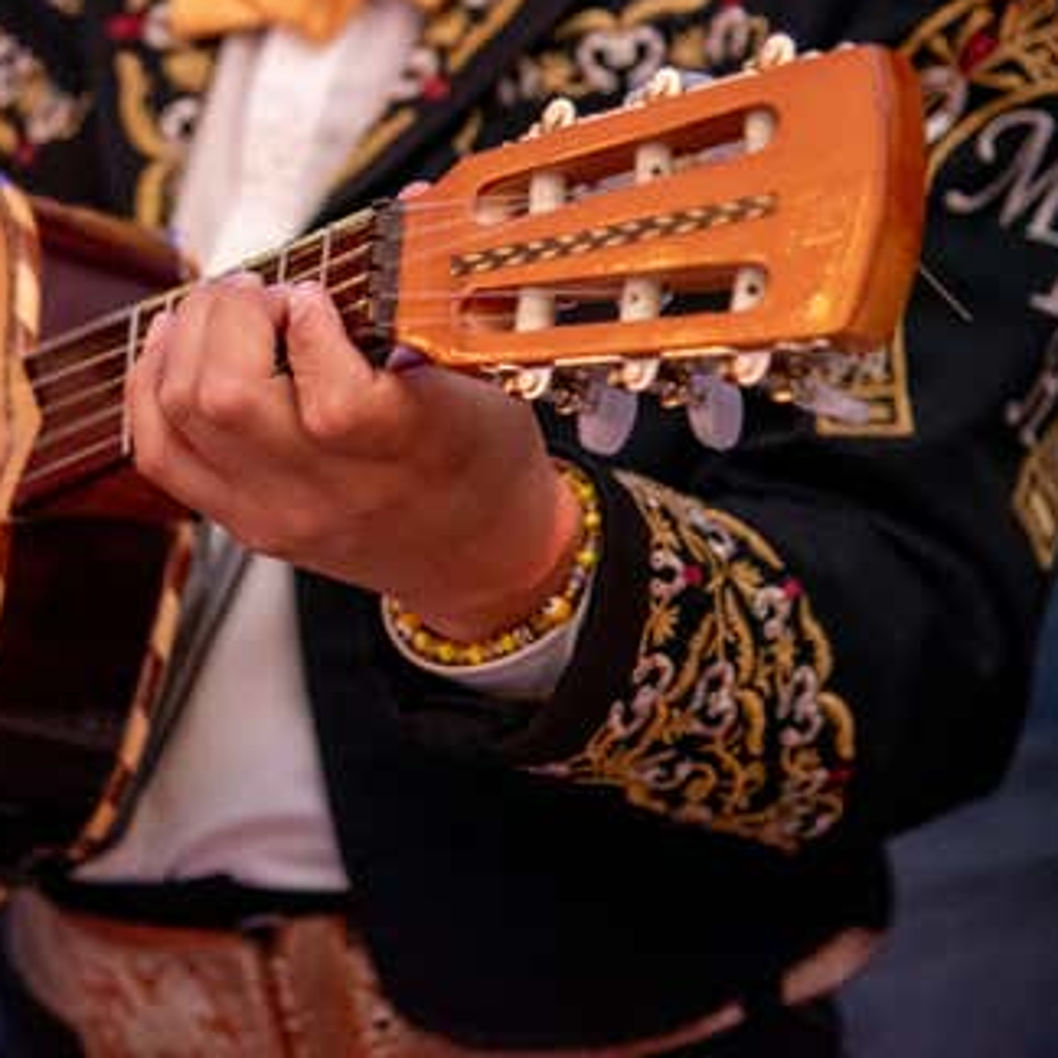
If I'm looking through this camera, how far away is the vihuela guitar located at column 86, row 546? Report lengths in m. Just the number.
1.25
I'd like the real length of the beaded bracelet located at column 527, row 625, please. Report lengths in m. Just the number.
0.08
